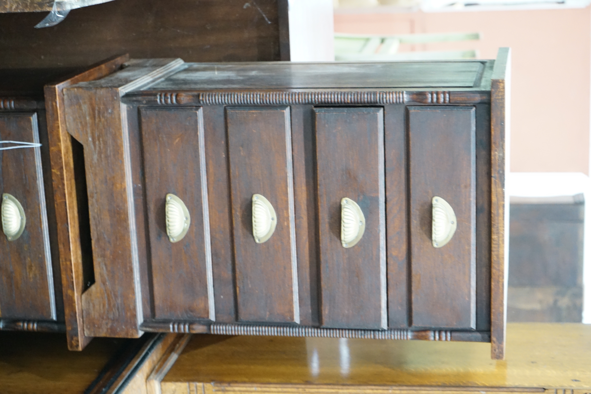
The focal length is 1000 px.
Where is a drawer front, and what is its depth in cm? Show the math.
Pixel: (456, 188)
Edge pixels: (441, 108), (445, 326)
Apparent span = sqrt((445 - 441)**2 + (326 - 108)**2) = 218 px
Real span ~ 38.9 cm
Distance from the camera = focal length * real span / apparent span = 1000 * 38.9 / 218 = 178.4 cm
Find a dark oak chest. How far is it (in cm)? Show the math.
Pixel: (293, 198)
Edge pixels: (77, 194), (503, 205)
Apparent span = sqrt((503 - 77)**2 + (205 - 194)**2) = 426 px
Real span ~ 78.4 cm
Distance from the camera = focal length * real span / apparent span = 1000 * 78.4 / 426 = 184.0 cm
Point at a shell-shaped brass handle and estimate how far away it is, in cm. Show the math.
Pixel: (442, 222)
Edge pixels: (441, 198), (442, 246)
Apparent span = sqrt((442 - 441)**2 + (246 - 198)**2) = 48 px
Real span ~ 8.5 cm
Distance from the camera = focal length * real span / apparent span = 1000 * 8.5 / 48 = 177.1 cm
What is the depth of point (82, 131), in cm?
185.8
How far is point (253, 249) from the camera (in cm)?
187.7
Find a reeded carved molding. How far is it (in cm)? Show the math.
Pixel: (308, 97)
Edge pixels: (125, 100), (488, 97)
Apparent span = sqrt((488 - 125)**2 + (100 - 97)**2) = 363 px
Real span ~ 64.6 cm
Distance from the camera = focal length * real span / apparent span = 1000 * 64.6 / 363 = 178.0 cm
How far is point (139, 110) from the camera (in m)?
1.847
